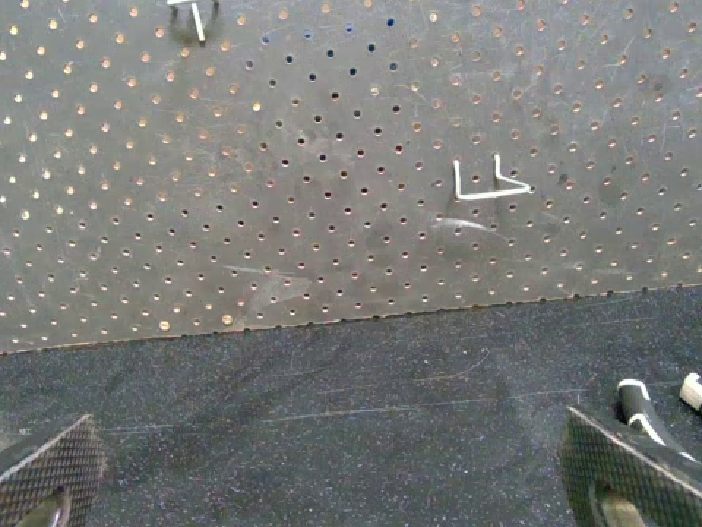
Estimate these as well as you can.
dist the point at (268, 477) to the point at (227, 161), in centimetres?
~20.2 cm

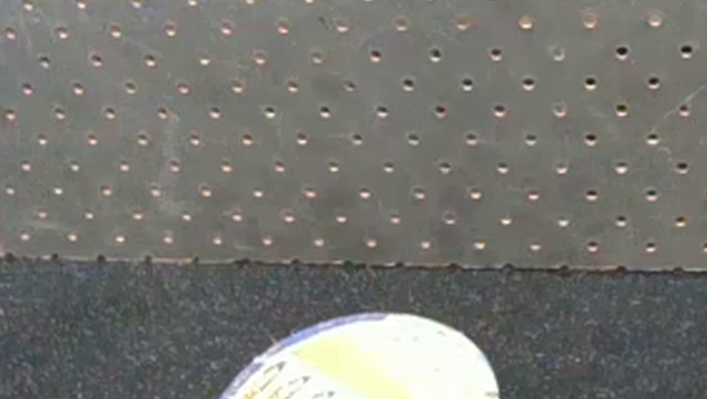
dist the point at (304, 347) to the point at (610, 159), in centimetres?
~15.8 cm

